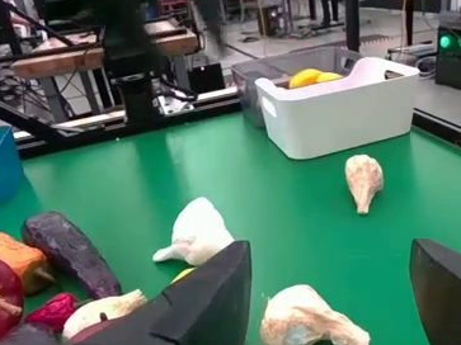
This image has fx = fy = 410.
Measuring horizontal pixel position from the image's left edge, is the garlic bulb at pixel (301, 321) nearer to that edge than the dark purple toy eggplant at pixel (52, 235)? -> No
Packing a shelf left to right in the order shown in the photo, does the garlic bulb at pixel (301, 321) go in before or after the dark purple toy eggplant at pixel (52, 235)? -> After
